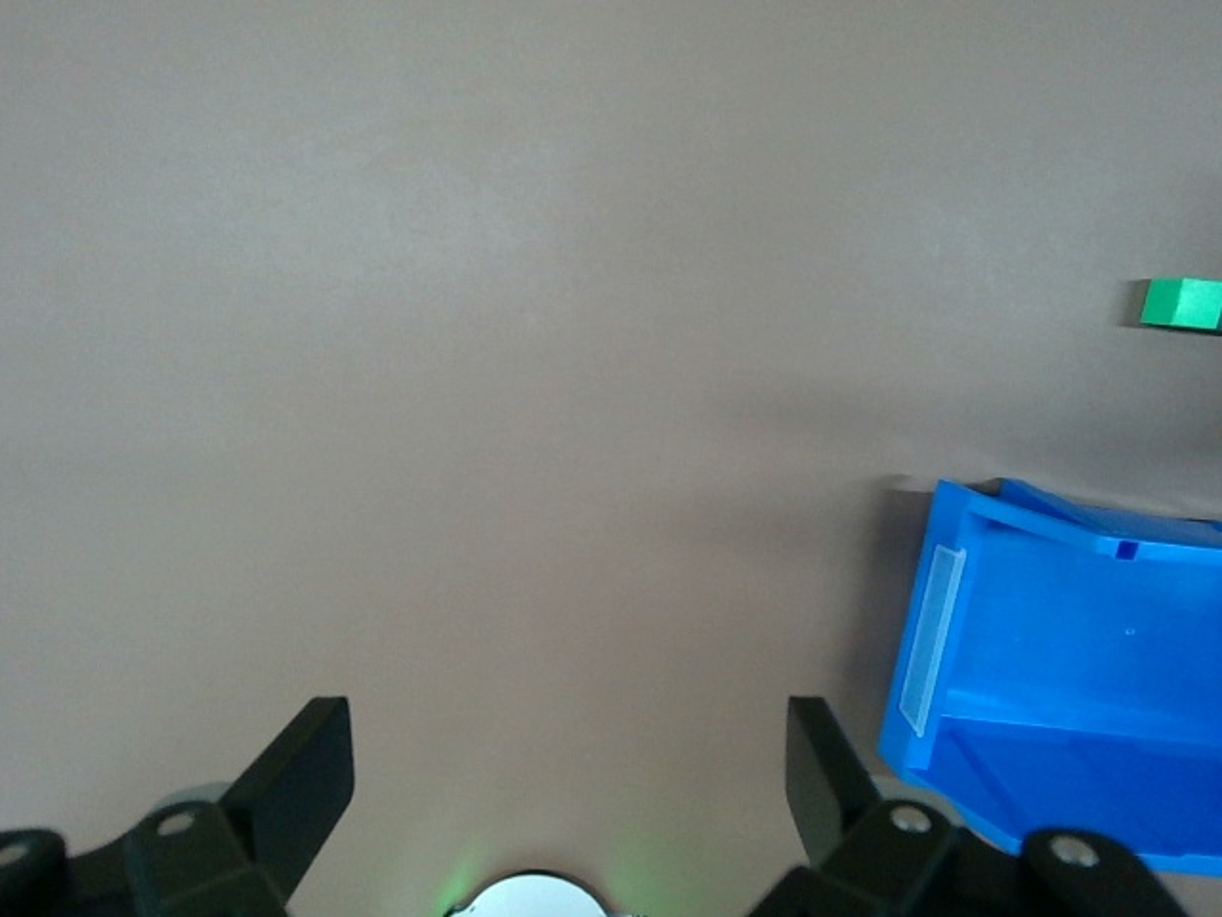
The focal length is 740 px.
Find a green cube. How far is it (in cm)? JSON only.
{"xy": [1186, 304], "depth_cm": 55.2}
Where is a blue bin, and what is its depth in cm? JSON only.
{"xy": [1054, 702], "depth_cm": 66.4}
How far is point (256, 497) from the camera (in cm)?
63.7
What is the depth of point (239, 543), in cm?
64.7
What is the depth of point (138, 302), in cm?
60.2
